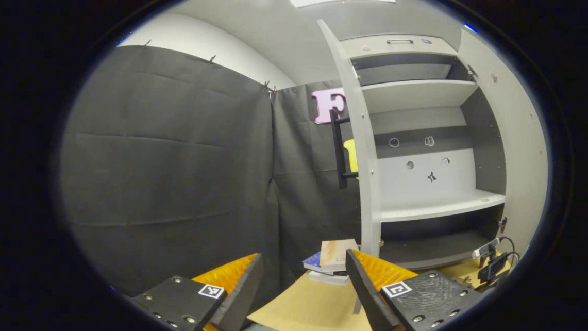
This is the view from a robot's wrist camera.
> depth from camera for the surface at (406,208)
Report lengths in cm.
Roughly 55.7 cm from the viewpoint.
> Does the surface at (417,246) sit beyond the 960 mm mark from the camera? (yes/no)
no
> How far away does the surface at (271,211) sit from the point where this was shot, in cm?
I'd say 114.1 cm.
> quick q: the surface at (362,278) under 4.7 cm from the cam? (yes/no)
no
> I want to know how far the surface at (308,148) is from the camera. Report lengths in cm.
It's roughly 119.5 cm from the lens.
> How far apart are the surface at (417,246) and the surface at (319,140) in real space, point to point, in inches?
I'd say 38.4 in.
